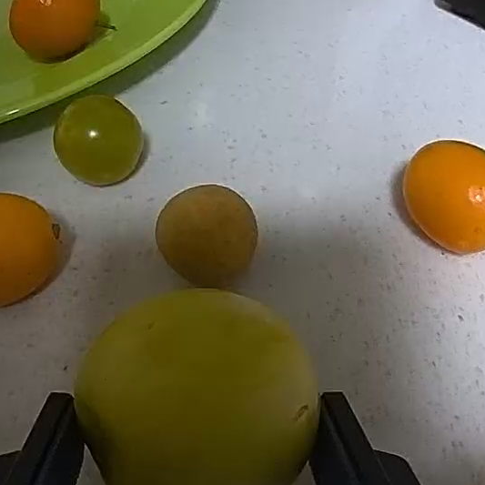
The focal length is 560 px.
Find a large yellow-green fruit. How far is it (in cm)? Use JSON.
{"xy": [199, 389], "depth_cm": 9.4}
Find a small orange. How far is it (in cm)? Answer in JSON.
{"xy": [58, 4], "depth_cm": 20.6}
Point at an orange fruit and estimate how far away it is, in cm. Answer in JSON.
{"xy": [462, 200], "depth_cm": 14.1}
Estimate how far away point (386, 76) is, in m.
0.210
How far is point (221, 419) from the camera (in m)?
0.092
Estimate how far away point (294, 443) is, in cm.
9.7
